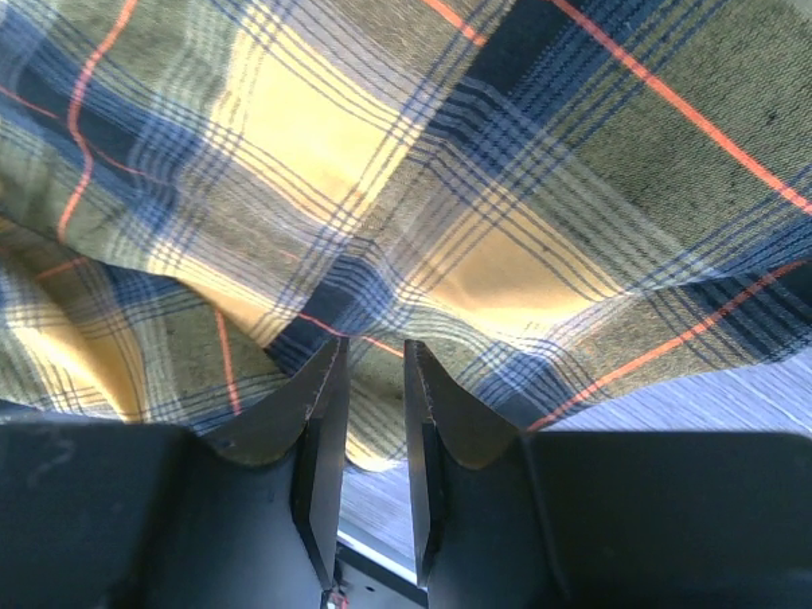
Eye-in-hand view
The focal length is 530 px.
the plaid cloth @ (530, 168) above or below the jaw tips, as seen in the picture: above
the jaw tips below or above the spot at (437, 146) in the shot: below
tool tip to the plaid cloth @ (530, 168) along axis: 19 millimetres
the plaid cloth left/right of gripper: right
